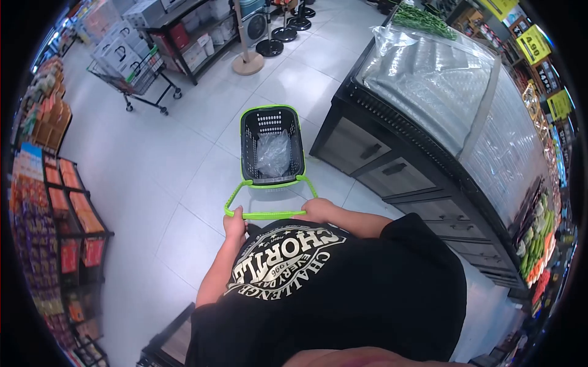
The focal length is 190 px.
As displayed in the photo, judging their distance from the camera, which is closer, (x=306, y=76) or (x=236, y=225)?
(x=236, y=225)

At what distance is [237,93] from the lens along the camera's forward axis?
61.50 inches

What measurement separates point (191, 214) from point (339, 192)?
48.40 inches

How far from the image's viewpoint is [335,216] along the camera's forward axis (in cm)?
51.9

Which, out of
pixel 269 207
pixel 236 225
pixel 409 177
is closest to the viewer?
pixel 236 225

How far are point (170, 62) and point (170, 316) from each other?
255.1 centimetres

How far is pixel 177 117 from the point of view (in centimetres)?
140.9

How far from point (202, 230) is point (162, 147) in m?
0.809

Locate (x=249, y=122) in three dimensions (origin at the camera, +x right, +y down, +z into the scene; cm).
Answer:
(-30.0, -37.6, 114.6)

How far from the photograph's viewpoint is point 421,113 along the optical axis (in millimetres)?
642

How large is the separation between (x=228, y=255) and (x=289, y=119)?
1017 millimetres

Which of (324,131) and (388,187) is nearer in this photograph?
(324,131)

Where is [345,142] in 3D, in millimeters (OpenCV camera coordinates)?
(284, -223, 1036)

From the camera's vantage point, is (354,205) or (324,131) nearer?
(324,131)

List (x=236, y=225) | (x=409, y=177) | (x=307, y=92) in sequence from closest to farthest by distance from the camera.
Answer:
(x=236, y=225) → (x=409, y=177) → (x=307, y=92)

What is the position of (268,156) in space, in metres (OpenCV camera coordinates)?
(-0.185, -0.169, 1.259)

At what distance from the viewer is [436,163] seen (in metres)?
0.713

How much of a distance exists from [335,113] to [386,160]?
0.386 meters

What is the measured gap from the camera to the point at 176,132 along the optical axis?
1.383 meters

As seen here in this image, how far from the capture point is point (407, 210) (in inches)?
51.56

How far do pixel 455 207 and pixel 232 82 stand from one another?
6.796 feet

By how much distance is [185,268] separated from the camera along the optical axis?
1.304 metres

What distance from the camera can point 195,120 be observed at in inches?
57.85
